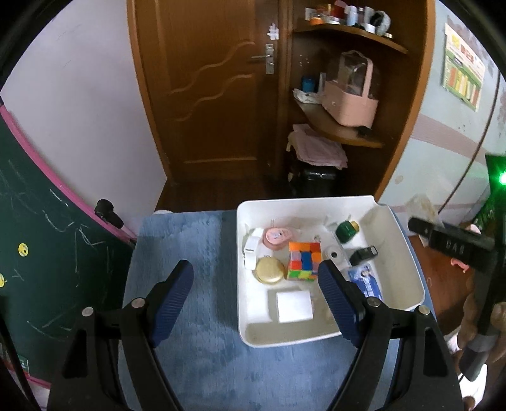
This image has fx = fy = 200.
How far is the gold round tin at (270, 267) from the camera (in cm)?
35.7
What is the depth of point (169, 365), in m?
0.224
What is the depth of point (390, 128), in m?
0.546
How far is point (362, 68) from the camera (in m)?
0.476
